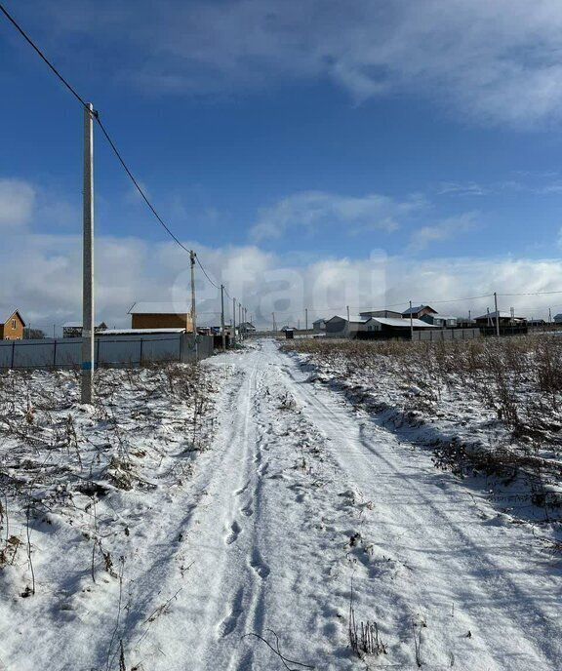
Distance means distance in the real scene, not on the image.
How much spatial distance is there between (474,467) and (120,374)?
50.7ft

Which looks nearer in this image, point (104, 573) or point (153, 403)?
point (104, 573)

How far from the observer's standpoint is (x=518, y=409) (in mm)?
8641

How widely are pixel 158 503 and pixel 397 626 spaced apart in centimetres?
302

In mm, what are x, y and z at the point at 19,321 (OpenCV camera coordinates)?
(-32661, -1764, 52250)

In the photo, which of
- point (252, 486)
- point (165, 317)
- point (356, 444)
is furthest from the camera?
point (165, 317)

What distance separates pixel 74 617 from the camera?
9.19ft

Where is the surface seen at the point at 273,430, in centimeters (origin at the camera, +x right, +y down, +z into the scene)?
(-15, 192, 845)

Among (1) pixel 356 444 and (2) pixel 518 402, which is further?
(2) pixel 518 402

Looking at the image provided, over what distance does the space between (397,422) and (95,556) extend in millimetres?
6580

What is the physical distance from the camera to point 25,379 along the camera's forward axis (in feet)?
54.1

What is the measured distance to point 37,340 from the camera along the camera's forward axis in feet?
82.9

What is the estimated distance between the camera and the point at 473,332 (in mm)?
60219

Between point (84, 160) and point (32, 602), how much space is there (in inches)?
399

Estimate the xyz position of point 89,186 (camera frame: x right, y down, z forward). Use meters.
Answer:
(-4.72, -3.66, 10.32)

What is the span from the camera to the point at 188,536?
13.0 ft

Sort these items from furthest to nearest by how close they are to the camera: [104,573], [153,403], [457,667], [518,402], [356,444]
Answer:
[153,403], [518,402], [356,444], [104,573], [457,667]

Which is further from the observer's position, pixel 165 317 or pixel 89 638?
pixel 165 317

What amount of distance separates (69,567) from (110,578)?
43cm

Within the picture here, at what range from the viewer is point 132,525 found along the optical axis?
13.9ft

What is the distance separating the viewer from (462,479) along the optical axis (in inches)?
215

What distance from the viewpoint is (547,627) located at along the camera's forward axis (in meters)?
2.63

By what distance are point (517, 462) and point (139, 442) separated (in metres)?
5.73
